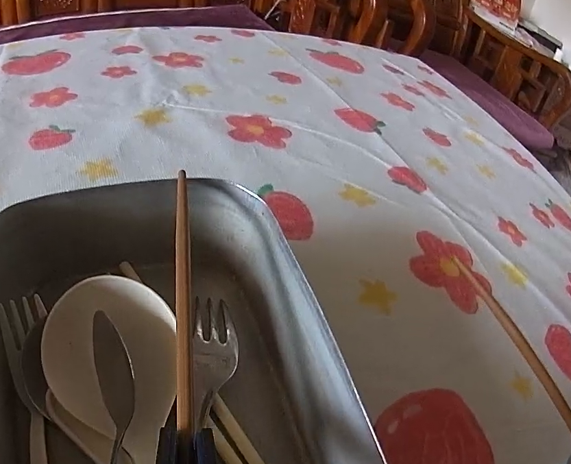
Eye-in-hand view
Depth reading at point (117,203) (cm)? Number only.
17.4
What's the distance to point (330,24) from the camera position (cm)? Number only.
85.3
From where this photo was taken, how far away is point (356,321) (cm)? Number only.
22.1
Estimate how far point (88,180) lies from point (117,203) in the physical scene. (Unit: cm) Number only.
9.8
